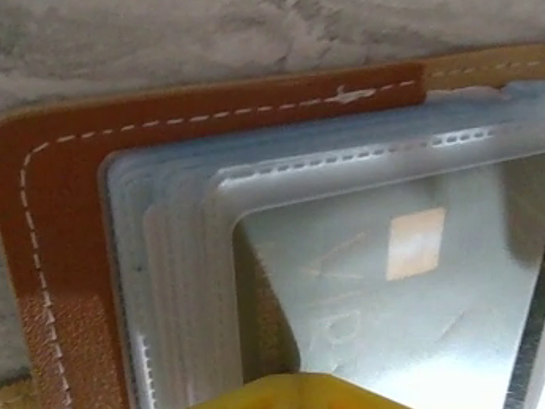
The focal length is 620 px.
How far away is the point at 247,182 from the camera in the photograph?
75 millimetres

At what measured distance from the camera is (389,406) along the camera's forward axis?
7.9 cm

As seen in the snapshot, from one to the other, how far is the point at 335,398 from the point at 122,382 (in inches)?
1.19

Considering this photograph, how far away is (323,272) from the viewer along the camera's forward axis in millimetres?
85

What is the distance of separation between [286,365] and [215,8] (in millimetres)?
51

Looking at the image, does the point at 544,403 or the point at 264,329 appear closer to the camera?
the point at 264,329

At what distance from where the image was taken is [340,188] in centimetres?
7.9

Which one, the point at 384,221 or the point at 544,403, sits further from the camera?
the point at 544,403

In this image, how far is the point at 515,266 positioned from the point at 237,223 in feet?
0.162

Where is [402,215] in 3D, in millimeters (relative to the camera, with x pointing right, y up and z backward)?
(18, -1, -85)

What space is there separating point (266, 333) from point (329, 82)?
0.036 metres

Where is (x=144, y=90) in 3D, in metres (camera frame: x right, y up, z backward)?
(-0.016, 0.014, -0.076)

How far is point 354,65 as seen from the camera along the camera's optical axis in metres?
0.086

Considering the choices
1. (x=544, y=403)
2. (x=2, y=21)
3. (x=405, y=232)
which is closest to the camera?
(x=2, y=21)

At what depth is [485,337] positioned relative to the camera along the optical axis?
10.5cm

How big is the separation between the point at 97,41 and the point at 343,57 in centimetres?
3.3

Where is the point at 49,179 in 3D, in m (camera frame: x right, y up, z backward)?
(-0.026, 0.003, -0.073)

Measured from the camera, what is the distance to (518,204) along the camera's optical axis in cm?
9.3

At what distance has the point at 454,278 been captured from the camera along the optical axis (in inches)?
3.74

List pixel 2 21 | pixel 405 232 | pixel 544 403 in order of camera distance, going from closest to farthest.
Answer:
pixel 2 21 < pixel 405 232 < pixel 544 403

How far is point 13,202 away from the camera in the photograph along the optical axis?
73mm
